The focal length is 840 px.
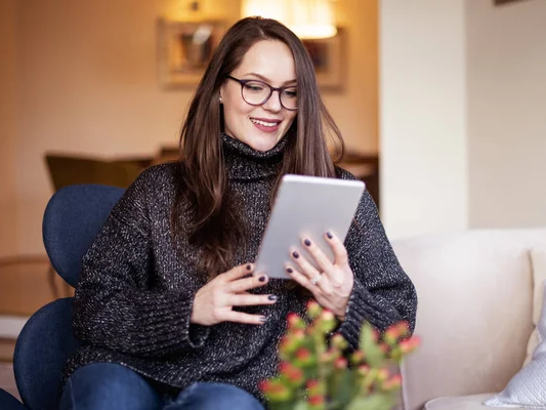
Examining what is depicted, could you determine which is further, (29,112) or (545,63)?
(29,112)

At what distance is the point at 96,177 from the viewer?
542 cm

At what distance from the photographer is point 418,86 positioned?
365 centimetres

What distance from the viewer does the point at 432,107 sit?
3.66 meters

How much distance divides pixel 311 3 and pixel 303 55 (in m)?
3.21

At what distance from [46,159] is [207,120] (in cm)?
391

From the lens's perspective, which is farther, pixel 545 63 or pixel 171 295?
pixel 545 63

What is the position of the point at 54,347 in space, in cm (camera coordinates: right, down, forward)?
(-48, 31, 184)

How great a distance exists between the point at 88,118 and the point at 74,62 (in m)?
0.53

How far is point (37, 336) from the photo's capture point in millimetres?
1818

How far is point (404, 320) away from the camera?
174cm

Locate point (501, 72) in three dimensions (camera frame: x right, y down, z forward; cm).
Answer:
(97, -56, 357)

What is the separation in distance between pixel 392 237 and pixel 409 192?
0.21m

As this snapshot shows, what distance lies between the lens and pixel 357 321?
62.8 inches

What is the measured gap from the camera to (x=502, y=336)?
2.17 metres

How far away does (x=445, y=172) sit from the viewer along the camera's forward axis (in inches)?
146

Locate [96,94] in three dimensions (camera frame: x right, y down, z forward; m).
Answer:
(-1.60, -1.00, 7.65)

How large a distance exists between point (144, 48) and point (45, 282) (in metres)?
2.57

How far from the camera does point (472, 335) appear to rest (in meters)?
2.18

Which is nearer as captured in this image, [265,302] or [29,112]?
[265,302]

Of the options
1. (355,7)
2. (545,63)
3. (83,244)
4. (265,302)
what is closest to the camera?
(265,302)

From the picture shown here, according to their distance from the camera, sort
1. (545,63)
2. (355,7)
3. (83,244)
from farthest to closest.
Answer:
(355,7) → (545,63) → (83,244)

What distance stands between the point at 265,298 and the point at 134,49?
640cm
